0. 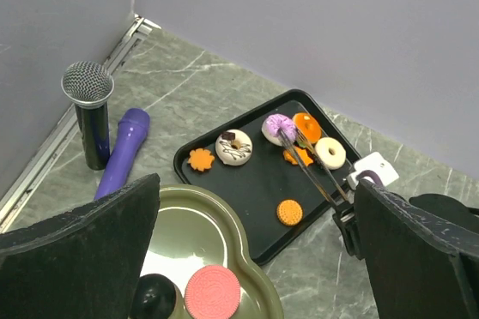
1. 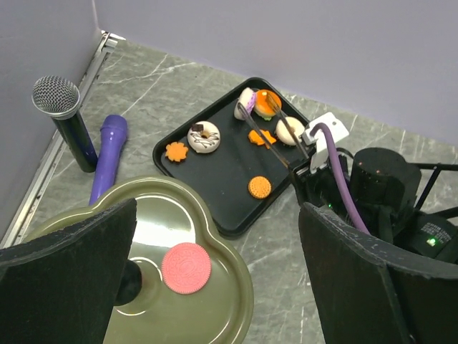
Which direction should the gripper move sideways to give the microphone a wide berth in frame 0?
right
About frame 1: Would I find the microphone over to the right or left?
left
